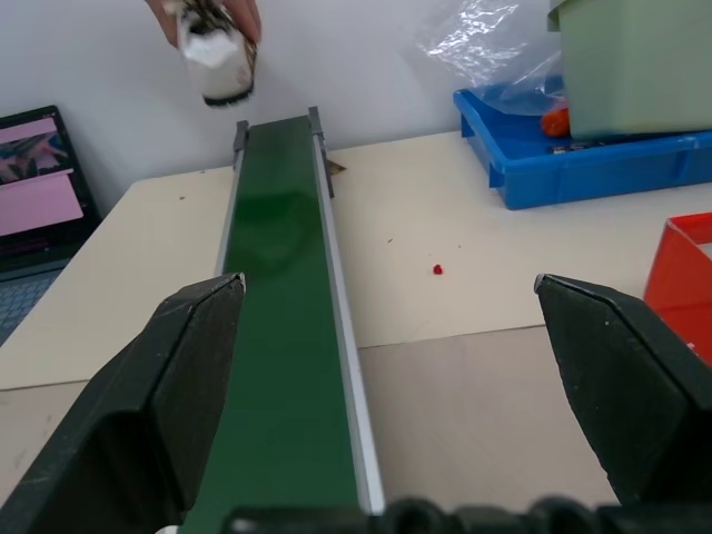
Q: Find the distance between the belt at (278, 335) and the camera.
A: 26.7 cm
Q: If I'm looking through this camera, how far away is the point at (69, 116)?
A: 63.3 cm
Q: How far does the camera sit from the shoe at (217, 62)?
A: 36.3 cm
Q: What's the depth of the point at (463, 320) in this frame?
A: 34.5 cm
